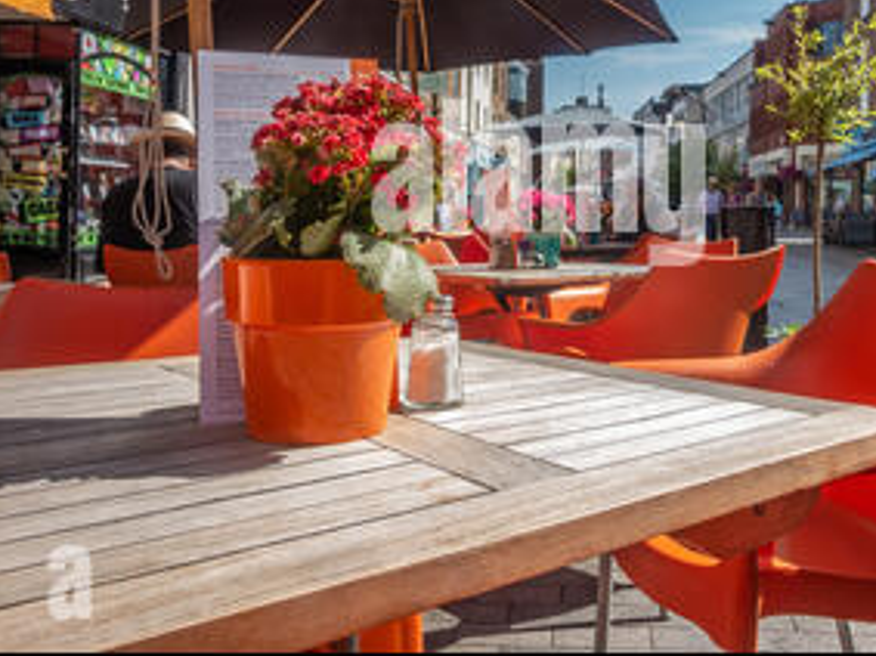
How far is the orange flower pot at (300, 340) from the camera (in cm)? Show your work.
Edge pixels: (311, 259), (311, 445)
Real size ≈ 24.0 cm
Size in the image = 445 − 259 = 186 px
Focal length ≈ 850 px
Distance from the camera = focal length × real size / size in the image = 850 × 24.0 / 186 = 109.7 cm
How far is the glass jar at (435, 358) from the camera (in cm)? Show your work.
Edge pixels: (441, 294), (440, 409)
Real size ≈ 18.1 cm
Size in the image = √((441 − 440)² + (409 − 294)²) = 115 px
Distance from the camera = focal length × real size / size in the image = 850 × 18.1 / 115 = 133.8 cm
